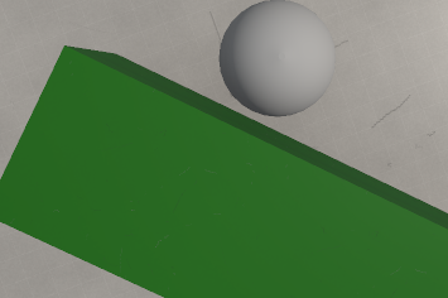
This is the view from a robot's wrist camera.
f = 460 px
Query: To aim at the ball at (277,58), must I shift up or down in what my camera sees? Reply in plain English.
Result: For pointing at the ball at (277,58), the required shift in the wrist image is up.
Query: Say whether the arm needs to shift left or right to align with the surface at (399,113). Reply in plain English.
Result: To grasp the surface at (399,113), the jaws have to slide right.
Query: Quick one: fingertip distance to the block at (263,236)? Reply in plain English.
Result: The block at (263,236) is located 33 mm from the end effector's fingertips.
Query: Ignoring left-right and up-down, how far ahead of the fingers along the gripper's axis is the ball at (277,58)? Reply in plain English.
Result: In the gripper's forward direction, the gap from the tips to the ball at (277,58) measures 61 mm.
